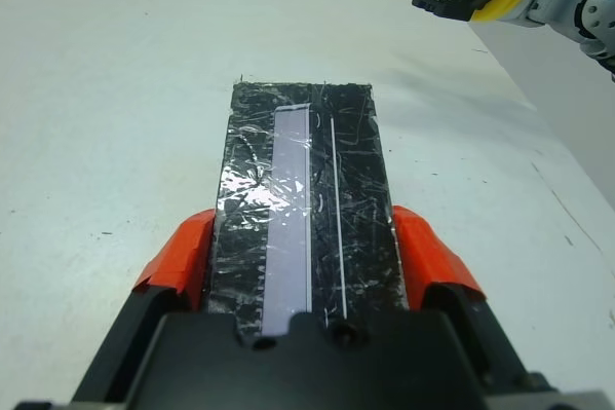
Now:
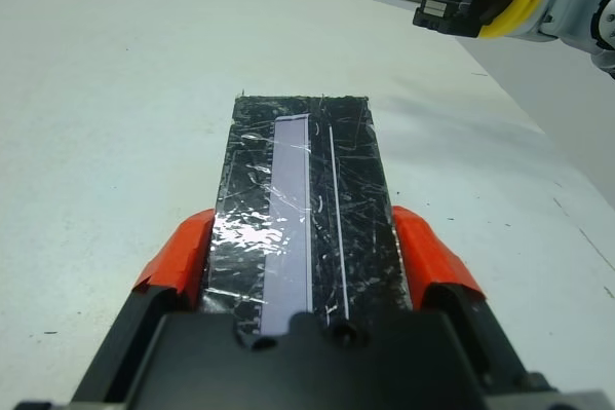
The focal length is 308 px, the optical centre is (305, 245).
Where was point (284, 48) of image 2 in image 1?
[292, 20]
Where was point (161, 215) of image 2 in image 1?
[187, 163]
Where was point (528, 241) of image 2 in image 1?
[505, 200]
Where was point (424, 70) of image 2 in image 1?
[426, 45]
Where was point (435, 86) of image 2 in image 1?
[435, 61]
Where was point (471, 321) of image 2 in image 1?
on the gripper
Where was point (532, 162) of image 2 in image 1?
[519, 134]
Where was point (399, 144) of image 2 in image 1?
[397, 113]
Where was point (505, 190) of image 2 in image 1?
[491, 157]
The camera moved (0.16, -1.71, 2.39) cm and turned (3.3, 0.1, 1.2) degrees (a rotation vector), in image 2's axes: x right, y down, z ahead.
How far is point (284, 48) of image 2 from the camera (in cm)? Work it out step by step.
In image 1: (292, 20)
Lens distortion: small
Without the rotation = (292, 20) rotated by (-3.3, -0.1, -1.2) degrees = (288, 46)
Disparity in x = 288 - 284 = 4 px, too small to triangulate
Depth by eye ~ 29.1 cm
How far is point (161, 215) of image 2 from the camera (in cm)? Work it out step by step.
In image 1: (187, 163)
Lens distortion: small
Without the rotation = (187, 163) rotated by (-3.3, -0.1, -1.2) degrees = (186, 184)
Disparity in y = 184 - 215 = -31 px
Pixels from centre = 184 - 245 = -61 px
Depth = (focal length * move down - pixels from centre * move ahead) / disparity = (308 * (-1.71) - (-61) * 2.39) / (-31) = (-526.68 - (-145.79)) / (-31) = -380.89 / (-31) = 12.3 cm
